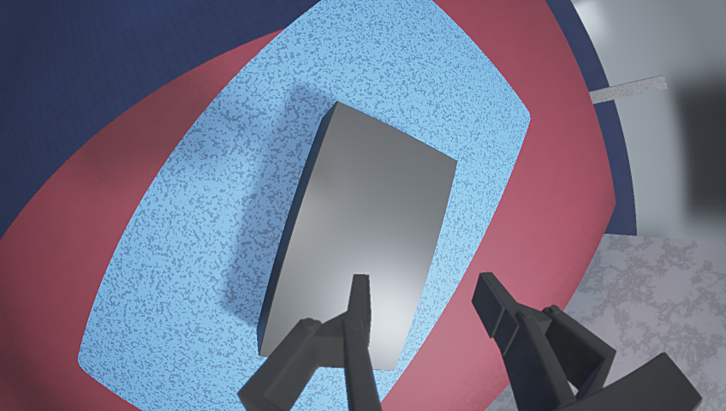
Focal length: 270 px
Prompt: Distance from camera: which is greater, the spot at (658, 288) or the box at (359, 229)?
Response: the spot at (658, 288)

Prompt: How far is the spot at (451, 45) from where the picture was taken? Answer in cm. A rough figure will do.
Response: 29 centimetres

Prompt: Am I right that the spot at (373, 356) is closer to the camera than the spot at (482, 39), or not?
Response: yes

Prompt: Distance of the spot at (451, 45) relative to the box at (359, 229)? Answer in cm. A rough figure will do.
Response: 27 centimetres

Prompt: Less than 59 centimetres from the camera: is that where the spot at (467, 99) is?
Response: yes

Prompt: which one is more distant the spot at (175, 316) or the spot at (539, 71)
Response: the spot at (539, 71)

